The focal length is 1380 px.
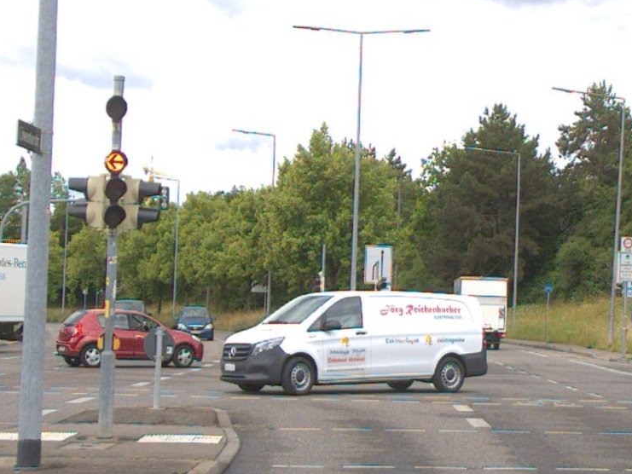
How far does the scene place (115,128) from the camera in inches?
613

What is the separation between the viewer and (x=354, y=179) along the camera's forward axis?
7003cm

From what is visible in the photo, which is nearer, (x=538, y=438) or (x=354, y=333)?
(x=538, y=438)

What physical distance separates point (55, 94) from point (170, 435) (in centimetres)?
535

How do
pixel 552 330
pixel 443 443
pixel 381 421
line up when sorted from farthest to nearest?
pixel 552 330 → pixel 381 421 → pixel 443 443

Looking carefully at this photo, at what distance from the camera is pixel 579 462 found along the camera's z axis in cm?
1386

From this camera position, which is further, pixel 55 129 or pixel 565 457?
pixel 565 457

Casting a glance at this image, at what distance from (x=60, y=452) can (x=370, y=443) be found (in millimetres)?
3602

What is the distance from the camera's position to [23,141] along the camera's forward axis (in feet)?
36.9

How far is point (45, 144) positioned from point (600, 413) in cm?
1154

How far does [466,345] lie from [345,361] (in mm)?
2775

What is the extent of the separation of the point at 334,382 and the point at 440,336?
8.06 ft

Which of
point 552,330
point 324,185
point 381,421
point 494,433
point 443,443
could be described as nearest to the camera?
point 443,443

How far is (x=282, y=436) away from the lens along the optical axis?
1675 cm

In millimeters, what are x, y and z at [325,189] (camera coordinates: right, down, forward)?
(484, -2275, 70315)

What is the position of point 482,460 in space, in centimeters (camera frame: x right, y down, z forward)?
(173, 221, 1412)

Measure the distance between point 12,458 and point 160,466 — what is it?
6.89 ft

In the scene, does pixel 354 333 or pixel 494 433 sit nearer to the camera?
pixel 494 433

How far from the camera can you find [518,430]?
1747 cm

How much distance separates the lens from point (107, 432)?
51.1 ft

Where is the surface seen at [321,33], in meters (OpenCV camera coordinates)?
(0.22, -7.06, 50.75)

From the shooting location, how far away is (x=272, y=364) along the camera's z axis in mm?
24995

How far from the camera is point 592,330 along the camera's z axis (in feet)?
227
